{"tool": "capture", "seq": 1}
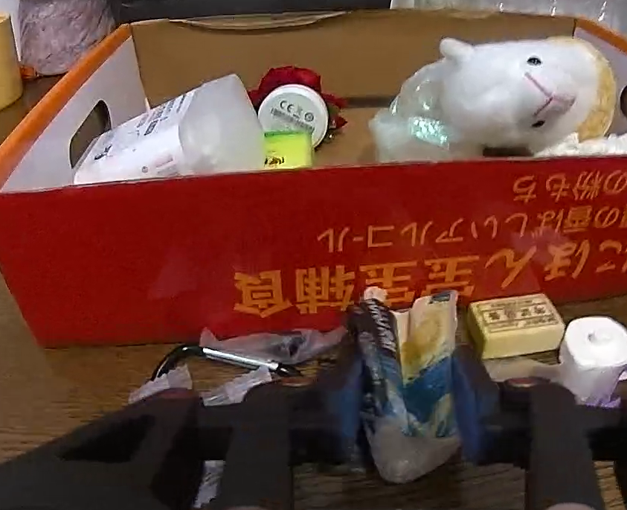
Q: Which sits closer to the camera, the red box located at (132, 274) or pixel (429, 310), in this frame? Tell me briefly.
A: It's pixel (429, 310).
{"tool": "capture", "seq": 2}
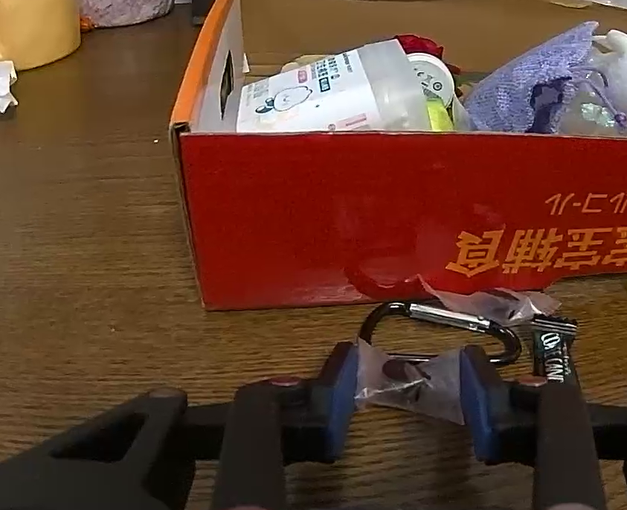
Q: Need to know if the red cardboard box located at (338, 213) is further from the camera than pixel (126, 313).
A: no
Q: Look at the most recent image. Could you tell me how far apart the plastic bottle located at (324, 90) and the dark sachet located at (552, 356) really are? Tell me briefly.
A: It's about 13.5 cm.
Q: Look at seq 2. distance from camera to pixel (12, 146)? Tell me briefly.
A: That's 29.7 cm.
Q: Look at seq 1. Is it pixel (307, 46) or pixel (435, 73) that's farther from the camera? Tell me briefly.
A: Farther: pixel (307, 46)
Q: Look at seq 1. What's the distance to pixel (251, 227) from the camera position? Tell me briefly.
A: Approximately 17.4 cm.
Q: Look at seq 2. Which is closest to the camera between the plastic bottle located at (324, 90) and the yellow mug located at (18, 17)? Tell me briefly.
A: That's the plastic bottle.
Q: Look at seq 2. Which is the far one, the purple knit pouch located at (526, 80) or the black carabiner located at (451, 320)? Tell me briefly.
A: The purple knit pouch.
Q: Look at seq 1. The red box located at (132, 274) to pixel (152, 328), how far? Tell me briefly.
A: Somewhere around 2.7 cm.
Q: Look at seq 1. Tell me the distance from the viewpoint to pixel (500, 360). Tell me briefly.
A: The depth is 18.6 cm.
